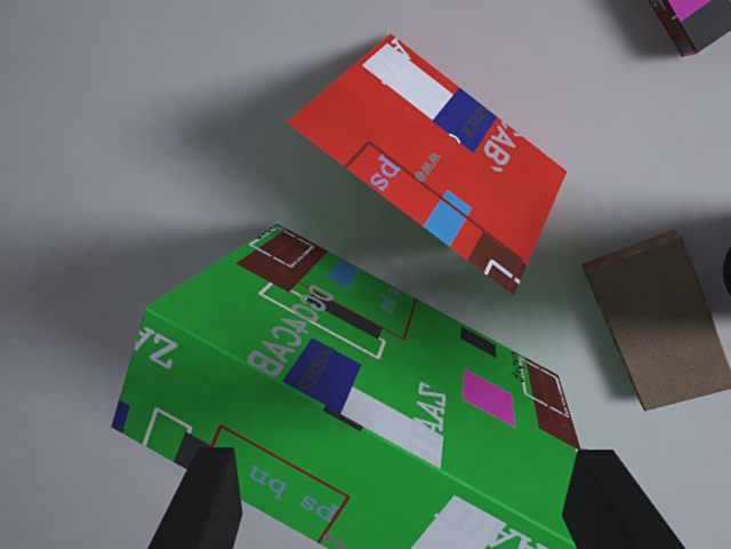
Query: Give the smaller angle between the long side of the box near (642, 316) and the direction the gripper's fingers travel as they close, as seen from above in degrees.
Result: 61 deg
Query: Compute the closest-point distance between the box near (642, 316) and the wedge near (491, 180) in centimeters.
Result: 3.7 cm
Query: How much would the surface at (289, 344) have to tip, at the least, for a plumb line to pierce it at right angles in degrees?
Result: 90 deg
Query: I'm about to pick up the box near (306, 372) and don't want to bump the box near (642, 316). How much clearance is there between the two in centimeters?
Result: 3.3 cm
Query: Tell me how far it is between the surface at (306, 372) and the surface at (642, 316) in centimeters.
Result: 16.8 cm
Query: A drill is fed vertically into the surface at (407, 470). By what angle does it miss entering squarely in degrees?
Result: 0 deg
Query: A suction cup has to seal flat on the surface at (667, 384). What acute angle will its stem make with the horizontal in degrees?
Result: 90 deg
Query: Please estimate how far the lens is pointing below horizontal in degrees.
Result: 66 deg
